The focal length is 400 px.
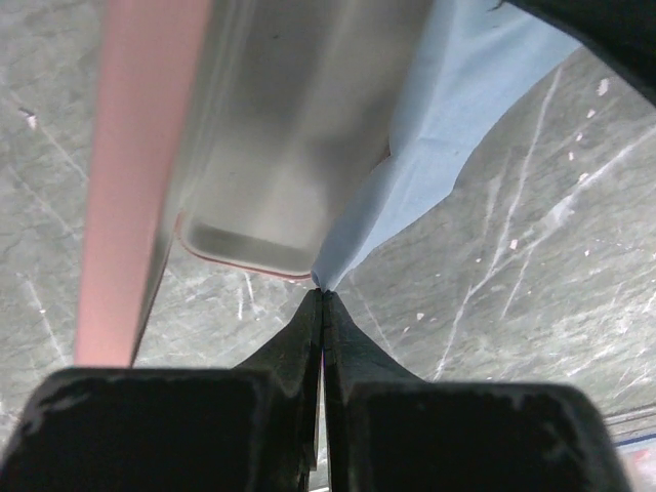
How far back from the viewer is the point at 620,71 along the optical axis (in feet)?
0.31

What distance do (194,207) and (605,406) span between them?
389 millimetres

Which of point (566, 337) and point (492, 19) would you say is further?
point (566, 337)

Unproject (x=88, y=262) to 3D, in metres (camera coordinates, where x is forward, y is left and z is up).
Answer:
(0.087, 0.052, -0.003)

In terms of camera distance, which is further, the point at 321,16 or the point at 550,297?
the point at 550,297

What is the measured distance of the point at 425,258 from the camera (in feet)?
0.70

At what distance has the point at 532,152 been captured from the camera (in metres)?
0.18

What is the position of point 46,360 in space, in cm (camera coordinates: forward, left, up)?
(22.6, 16.0, -6.4)

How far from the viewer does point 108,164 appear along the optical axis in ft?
0.24

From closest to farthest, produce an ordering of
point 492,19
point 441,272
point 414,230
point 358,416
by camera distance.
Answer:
point 358,416 → point 492,19 → point 414,230 → point 441,272

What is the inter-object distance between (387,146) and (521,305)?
0.15m

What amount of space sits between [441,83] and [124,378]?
0.449 ft

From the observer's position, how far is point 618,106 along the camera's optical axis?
171mm

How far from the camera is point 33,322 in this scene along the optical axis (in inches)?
8.13

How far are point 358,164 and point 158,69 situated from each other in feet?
0.39

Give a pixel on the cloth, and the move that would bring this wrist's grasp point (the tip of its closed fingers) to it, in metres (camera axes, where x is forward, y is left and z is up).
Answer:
[461, 123], offset (-0.001, -0.049, 0.065)

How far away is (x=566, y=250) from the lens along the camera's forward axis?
0.22 meters

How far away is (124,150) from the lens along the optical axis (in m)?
0.07
